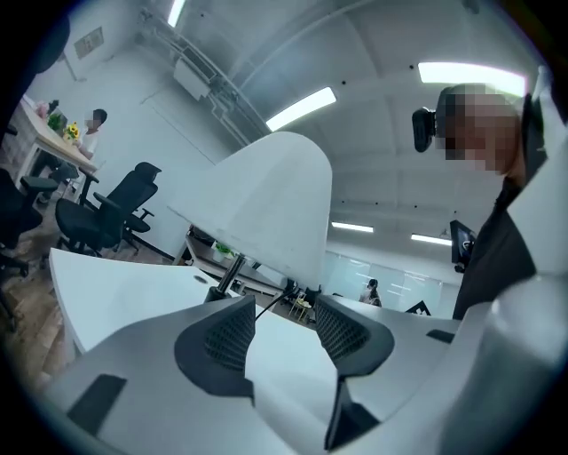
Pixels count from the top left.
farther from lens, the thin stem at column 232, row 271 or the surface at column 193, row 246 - The surface at column 193, row 246.
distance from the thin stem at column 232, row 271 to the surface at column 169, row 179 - 3.07 meters.
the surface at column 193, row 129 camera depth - 2.14 meters.
